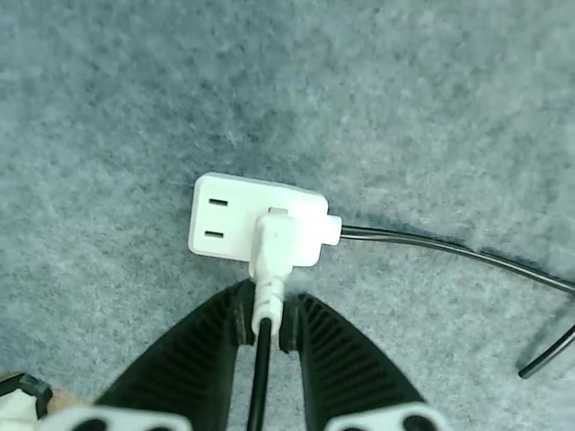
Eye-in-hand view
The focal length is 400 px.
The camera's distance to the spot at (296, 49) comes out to 4.1 inches.
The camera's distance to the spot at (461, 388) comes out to 6.2 inches.
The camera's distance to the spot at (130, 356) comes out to 5.9 inches.
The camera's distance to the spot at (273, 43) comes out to 4.0 inches.
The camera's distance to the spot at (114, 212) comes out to 4.8 inches.
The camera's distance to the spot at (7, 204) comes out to 4.7 inches.
